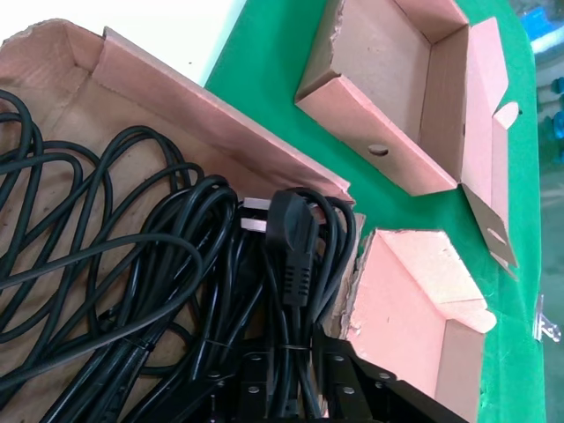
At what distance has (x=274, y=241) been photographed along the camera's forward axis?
194 millimetres

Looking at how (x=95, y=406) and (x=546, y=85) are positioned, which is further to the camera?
(x=546, y=85)

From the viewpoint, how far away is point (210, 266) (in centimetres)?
20.0

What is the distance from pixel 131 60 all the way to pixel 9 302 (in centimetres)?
13.4

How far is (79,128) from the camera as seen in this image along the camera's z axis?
0.20 metres

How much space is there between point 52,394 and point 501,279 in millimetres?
498

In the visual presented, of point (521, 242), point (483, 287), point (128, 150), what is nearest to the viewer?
point (128, 150)

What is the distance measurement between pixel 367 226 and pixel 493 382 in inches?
10.18

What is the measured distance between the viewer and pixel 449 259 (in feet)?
0.95

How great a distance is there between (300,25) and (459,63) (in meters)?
0.21

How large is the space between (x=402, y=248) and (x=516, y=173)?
0.40 meters

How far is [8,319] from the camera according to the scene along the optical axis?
0.16 m

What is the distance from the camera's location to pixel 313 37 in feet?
1.08

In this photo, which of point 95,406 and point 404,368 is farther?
point 404,368

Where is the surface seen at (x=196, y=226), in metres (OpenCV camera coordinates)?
(-0.049, 0.007, 0.195)

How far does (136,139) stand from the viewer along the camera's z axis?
21.2cm

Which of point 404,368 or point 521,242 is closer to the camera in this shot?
point 404,368

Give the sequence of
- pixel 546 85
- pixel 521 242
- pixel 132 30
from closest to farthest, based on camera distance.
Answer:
1. pixel 132 30
2. pixel 521 242
3. pixel 546 85

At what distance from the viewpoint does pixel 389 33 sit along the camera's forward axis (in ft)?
1.35

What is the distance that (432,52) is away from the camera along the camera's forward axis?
45.6cm

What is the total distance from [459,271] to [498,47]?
36.4 cm

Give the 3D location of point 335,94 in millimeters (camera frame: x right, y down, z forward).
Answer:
(41, -94, 273)

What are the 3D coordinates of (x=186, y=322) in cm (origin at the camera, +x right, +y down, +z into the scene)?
(-6.0, 6.7, 21.2)
